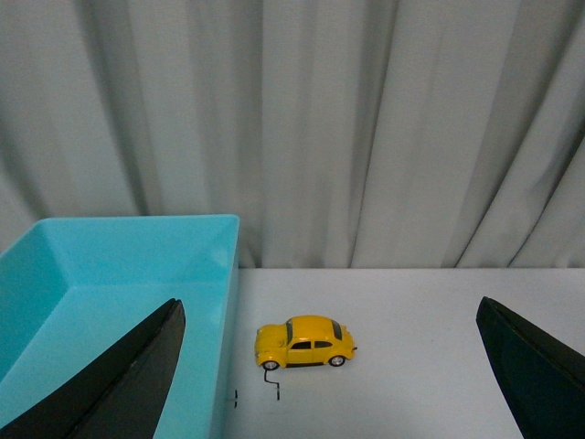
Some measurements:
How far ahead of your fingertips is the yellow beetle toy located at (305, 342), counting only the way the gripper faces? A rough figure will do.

Approximately 18 cm.

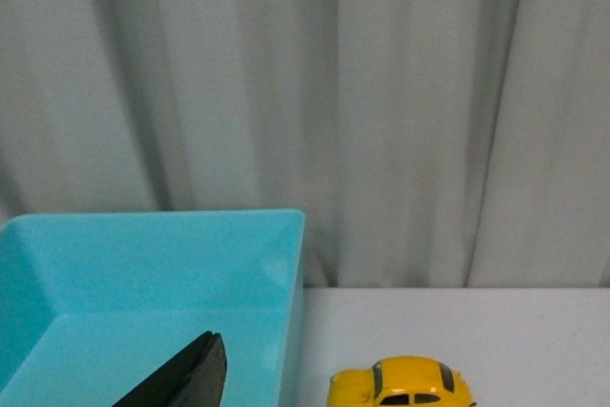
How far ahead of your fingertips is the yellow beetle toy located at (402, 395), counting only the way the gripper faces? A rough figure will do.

Approximately 18 cm.

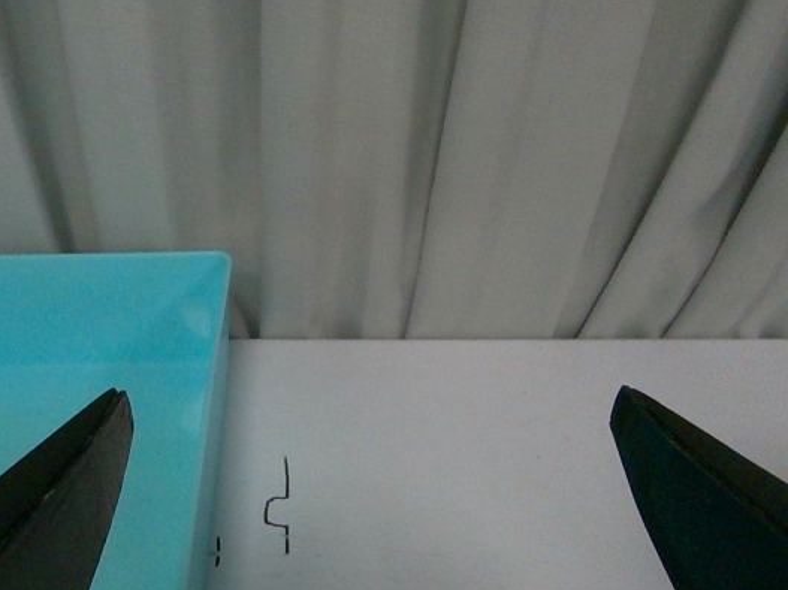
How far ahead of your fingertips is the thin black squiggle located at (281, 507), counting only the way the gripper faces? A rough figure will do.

Approximately 18 cm.

